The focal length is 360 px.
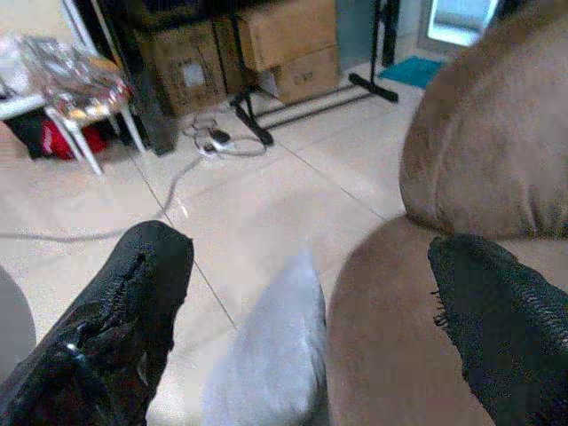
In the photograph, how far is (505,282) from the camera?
2.89 inches

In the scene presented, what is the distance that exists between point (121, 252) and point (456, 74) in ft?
1.610

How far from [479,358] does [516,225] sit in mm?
513

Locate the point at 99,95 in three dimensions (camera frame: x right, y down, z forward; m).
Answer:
(-0.681, -0.417, 1.321)

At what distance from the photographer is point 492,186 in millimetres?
471

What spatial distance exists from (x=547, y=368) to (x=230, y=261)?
101.6cm

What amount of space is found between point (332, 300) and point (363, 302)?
52 millimetres

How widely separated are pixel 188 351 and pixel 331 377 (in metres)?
0.529

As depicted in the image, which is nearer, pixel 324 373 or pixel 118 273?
pixel 118 273

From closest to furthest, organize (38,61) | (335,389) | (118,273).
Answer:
(118,273) → (335,389) → (38,61)

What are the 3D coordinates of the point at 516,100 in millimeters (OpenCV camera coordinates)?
(277, -130, 434)

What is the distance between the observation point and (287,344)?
0.473 meters

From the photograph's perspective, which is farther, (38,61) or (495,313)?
(38,61)

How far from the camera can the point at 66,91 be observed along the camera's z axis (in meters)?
1.283

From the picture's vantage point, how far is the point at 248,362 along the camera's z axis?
522mm

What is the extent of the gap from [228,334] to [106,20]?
3.567 ft

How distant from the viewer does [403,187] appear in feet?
1.731

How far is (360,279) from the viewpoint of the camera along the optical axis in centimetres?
51.3

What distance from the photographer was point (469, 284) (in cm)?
8.6

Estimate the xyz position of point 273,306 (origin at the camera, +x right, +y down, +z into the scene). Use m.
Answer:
(-0.018, 0.145, 0.542)

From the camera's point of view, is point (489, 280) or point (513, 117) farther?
point (513, 117)

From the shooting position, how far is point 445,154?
0.463 m

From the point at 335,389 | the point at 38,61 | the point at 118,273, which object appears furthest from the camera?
the point at 38,61
